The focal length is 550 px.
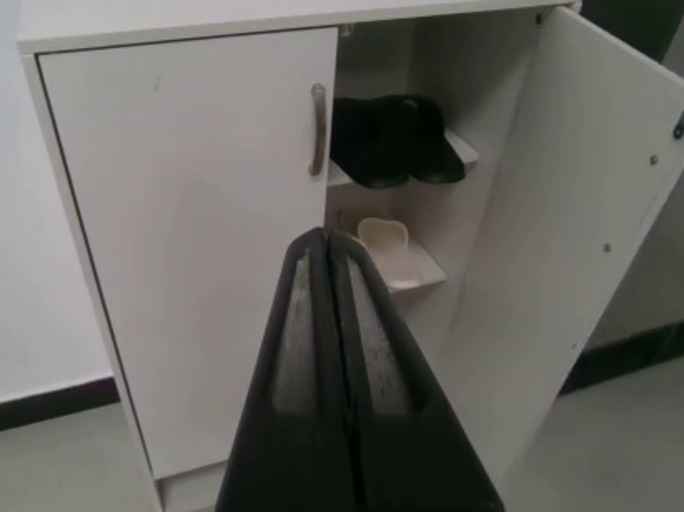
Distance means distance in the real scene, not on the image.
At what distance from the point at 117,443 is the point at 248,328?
0.494 meters

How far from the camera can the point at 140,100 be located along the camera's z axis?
43.0 centimetres

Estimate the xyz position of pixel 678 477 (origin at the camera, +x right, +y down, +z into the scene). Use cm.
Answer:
(63.1, 42.2, 109.4)

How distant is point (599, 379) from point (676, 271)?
0.305m

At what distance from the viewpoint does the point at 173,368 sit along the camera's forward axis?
63.6 centimetres

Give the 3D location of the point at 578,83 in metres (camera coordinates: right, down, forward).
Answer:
(0.232, -0.171, 0.574)

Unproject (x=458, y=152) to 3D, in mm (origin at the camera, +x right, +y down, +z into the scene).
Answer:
(148, -135, 736)

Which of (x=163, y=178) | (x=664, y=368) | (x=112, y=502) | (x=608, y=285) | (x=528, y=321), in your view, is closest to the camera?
(x=163, y=178)

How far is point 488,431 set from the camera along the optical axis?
0.850 metres

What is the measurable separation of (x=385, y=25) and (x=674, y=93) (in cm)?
42.1

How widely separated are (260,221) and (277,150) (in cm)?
8.1

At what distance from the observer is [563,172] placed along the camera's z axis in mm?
616

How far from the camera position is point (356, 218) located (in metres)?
0.910

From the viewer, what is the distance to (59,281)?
813 millimetres

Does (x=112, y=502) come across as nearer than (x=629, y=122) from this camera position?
No

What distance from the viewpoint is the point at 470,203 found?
773mm

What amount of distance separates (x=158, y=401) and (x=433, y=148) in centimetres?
47.3

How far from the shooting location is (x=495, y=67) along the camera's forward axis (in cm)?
67.6

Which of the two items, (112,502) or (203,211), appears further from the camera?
(112,502)

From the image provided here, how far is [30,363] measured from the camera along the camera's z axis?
2.901 ft

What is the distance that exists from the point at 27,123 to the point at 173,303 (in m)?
0.318

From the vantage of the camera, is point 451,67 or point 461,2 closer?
point 461,2

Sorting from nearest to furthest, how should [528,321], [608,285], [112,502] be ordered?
[608,285]
[528,321]
[112,502]
